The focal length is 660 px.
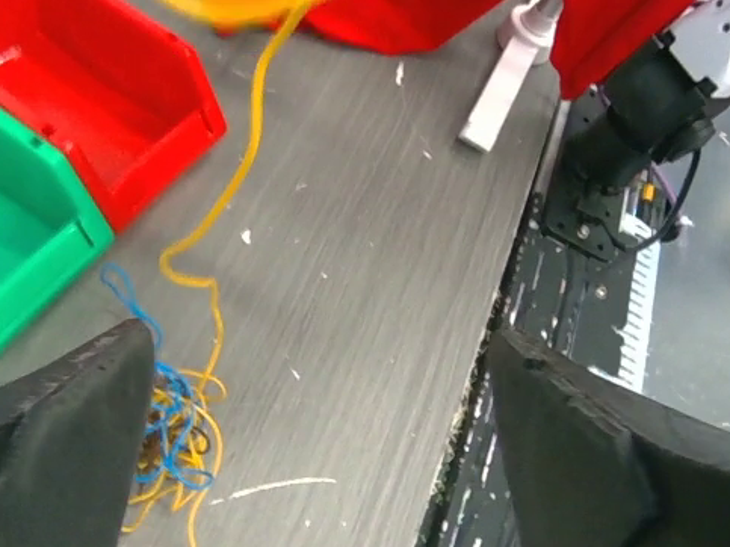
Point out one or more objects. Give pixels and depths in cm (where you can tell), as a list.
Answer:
- single thin yellow-orange wire (260,117)
- grey wood-grain counter (369,236): 50.8 cm
- red plastic bin (67,71): 47.4 cm

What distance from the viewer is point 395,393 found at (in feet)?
1.50

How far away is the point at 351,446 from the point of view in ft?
1.41

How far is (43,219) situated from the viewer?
41.2 centimetres

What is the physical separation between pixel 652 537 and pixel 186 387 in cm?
36.1

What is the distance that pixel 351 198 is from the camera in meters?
0.52

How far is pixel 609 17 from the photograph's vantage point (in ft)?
1.68

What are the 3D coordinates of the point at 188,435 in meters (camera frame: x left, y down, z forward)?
(0.108, 0.099, 0.393)

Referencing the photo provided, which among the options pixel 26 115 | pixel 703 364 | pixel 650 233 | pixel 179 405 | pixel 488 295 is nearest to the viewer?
pixel 26 115

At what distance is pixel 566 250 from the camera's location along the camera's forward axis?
0.57 m

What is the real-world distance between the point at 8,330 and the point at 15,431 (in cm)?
30.9

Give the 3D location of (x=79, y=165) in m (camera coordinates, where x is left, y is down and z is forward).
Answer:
(0.167, -0.063, 0.369)

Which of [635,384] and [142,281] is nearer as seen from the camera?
[142,281]

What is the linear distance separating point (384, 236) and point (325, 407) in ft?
0.48

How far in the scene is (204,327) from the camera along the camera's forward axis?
16.90 inches

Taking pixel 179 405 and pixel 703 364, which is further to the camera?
pixel 703 364

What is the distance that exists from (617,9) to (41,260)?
450 mm

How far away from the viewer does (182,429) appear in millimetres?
392
